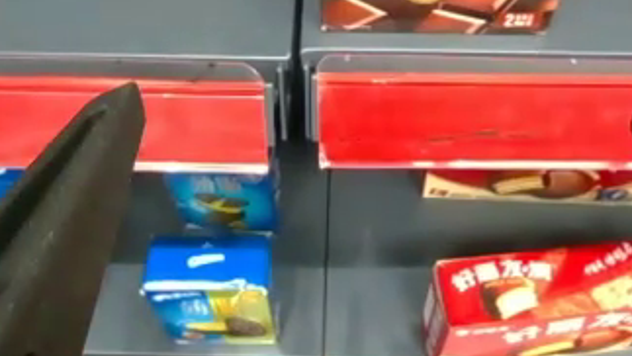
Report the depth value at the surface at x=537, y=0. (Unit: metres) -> 0.233
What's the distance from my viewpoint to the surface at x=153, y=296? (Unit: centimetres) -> 50.5
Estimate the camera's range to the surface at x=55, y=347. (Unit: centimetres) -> 8.9
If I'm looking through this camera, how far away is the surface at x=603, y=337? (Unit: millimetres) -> 533
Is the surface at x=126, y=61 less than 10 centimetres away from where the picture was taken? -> No.
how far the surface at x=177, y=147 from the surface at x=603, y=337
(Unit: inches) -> 16.7
